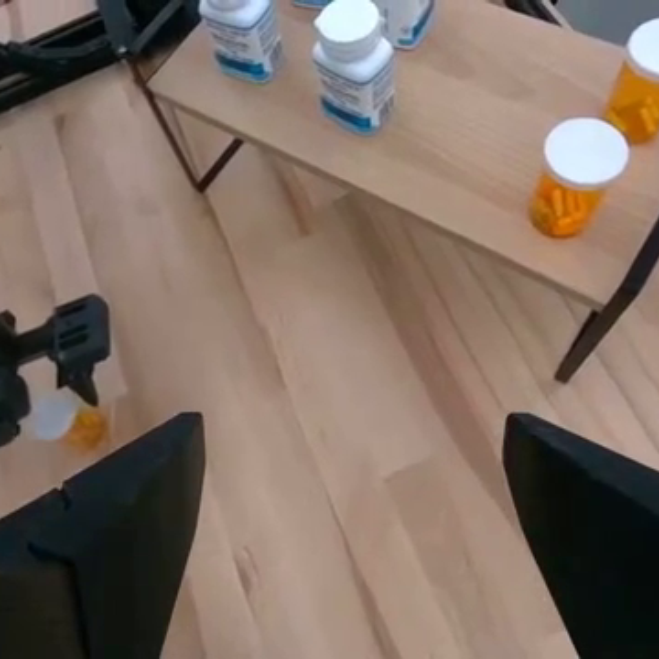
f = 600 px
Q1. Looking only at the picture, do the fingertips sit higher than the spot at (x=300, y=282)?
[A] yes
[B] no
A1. [B]

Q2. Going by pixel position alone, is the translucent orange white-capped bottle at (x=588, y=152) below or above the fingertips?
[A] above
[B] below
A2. [A]

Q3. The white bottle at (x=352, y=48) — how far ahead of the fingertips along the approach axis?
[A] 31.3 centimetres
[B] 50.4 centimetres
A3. [A]

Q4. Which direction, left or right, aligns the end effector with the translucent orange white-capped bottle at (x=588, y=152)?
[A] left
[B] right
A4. [B]

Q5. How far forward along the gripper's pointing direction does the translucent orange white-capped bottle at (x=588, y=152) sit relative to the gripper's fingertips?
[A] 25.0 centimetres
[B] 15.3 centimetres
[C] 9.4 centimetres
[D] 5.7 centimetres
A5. [A]

